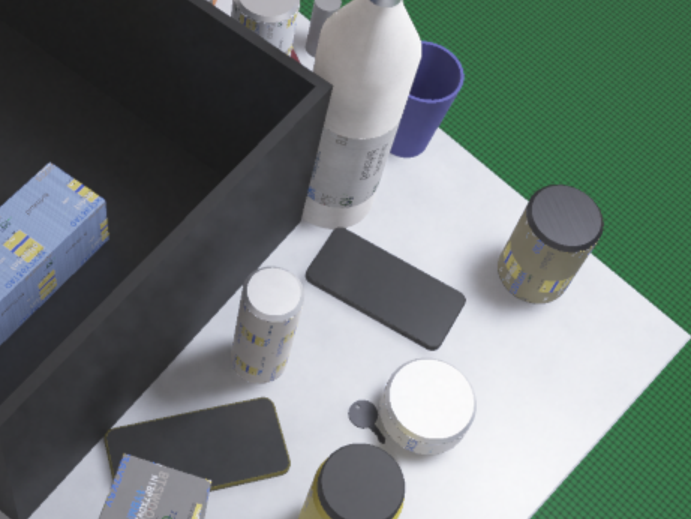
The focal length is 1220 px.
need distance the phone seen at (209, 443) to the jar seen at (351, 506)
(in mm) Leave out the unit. 180
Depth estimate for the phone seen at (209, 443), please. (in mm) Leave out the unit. 1081
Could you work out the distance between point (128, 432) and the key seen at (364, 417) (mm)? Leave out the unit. 215
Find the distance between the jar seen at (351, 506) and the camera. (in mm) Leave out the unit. 955
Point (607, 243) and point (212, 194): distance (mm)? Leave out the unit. 1461
